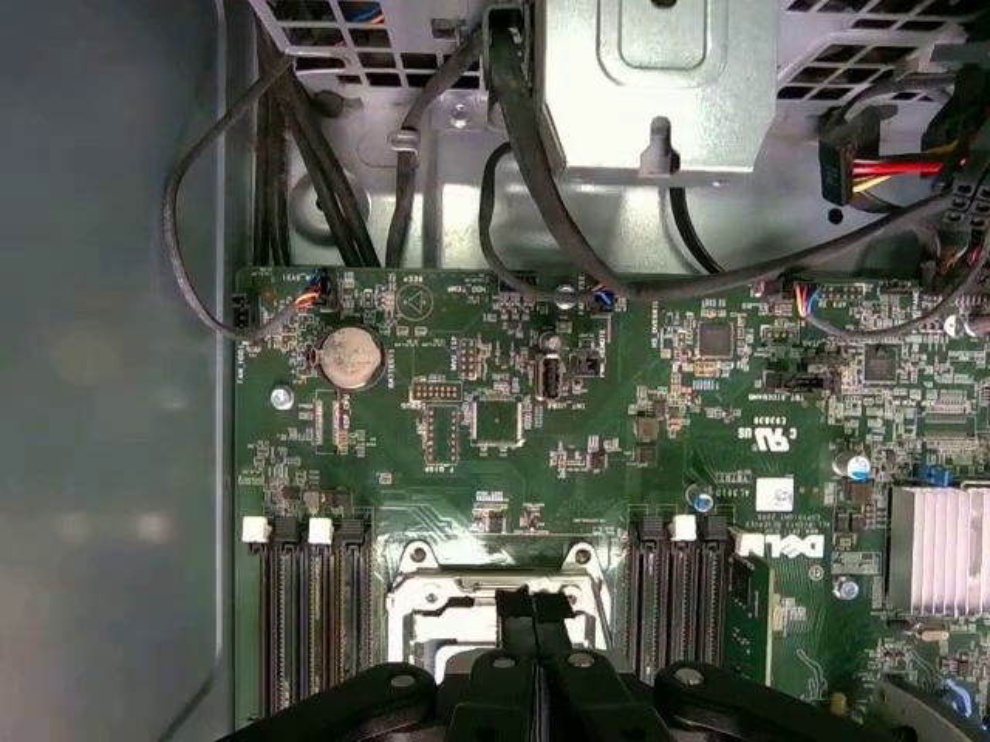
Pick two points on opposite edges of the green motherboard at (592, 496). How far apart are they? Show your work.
Real size ≈ 22.7 cm
Edge pixels: (235, 496), (911, 496)
Size in the image = 911 - 235 = 676 px
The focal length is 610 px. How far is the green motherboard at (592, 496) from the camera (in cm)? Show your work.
Distance from the camera = focal length · real size / size in the image = 610 · 22.7 / 676 = 20.5 cm
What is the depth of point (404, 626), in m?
0.206
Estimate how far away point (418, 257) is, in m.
0.220
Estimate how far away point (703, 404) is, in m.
0.209
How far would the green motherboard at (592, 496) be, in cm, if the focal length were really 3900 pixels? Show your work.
Distance from the camera = focal length · real size / size in the image = 3900 · 22.7 / 676 = 131.0 cm
